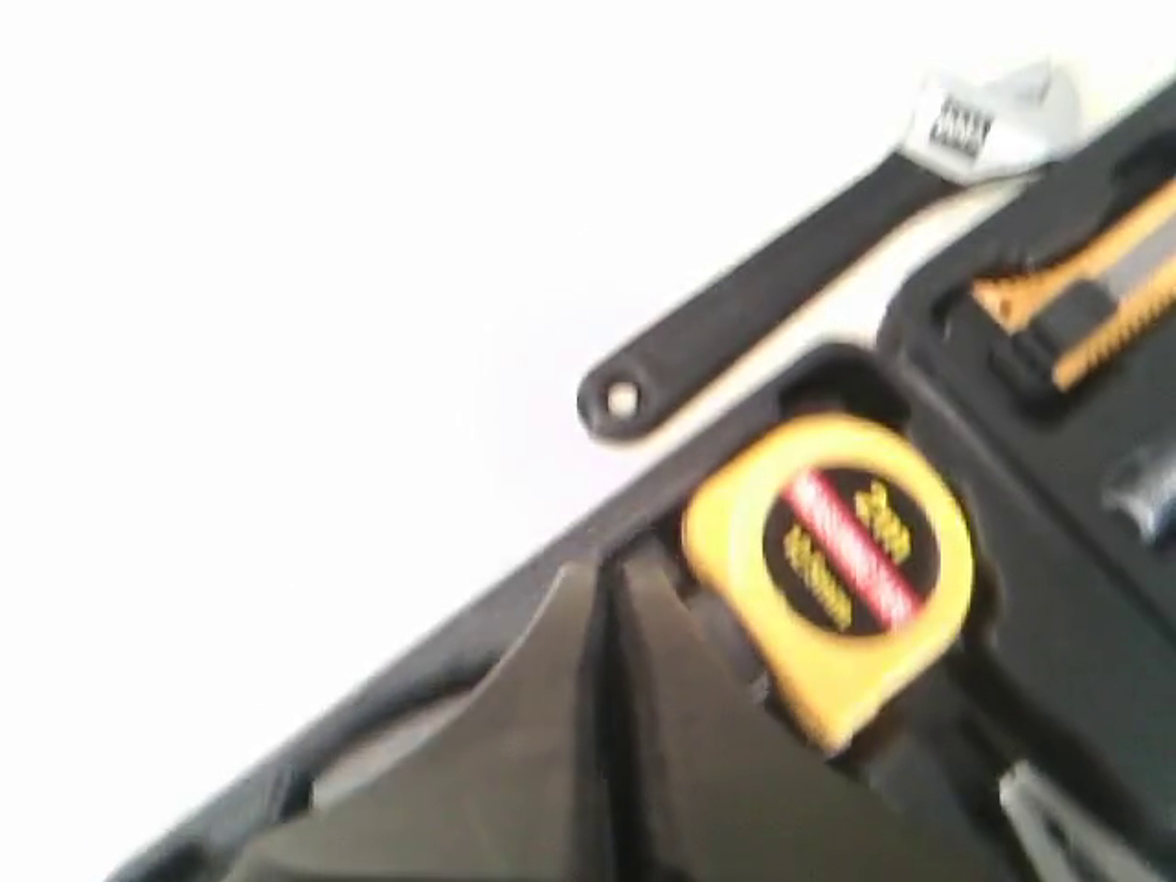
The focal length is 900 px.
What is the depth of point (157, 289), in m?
0.250
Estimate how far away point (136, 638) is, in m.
0.217
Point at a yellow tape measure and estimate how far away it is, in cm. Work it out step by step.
Location: (833, 550)
Endpoints: (749, 629), (950, 491)
Span in pixels = √((950 - 749)² + (629 - 491)²) = 244 px
Actual span ≈ 6.1 cm
Depth = focal length · actual span / span in pixels = 900 · 6.1 / 244 = 22.5 cm
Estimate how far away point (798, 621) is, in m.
0.211
